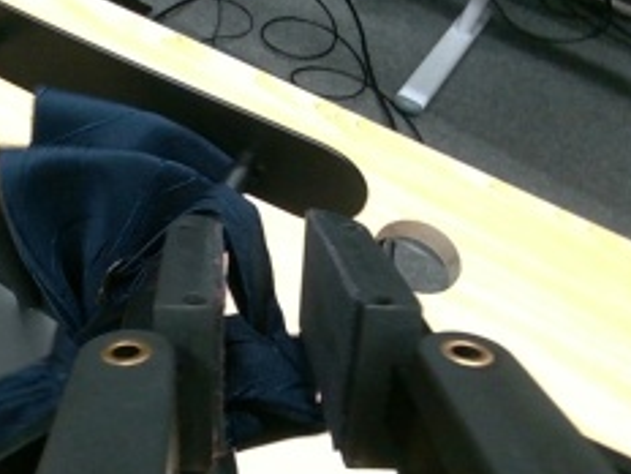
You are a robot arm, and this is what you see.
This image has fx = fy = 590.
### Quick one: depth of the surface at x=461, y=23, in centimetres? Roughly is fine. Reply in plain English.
The surface at x=461, y=23 appears at a camera distance of 156 cm.

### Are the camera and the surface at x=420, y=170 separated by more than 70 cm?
No

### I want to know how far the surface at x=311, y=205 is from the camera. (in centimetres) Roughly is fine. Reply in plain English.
In camera coordinates, the surface at x=311, y=205 has a depth of 11 cm.

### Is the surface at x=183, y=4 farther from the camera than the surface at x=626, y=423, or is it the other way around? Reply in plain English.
Checking the surface at x=183, y=4 against the surface at x=626, y=423, the farther from the camera turns out to be the surface at x=183, y=4.

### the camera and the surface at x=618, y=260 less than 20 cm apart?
No

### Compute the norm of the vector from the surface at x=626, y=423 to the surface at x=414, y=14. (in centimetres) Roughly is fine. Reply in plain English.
The estimated distance from the surface at x=414, y=14 to the surface at x=626, y=423 is 147 cm.

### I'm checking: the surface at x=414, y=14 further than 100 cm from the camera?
Yes

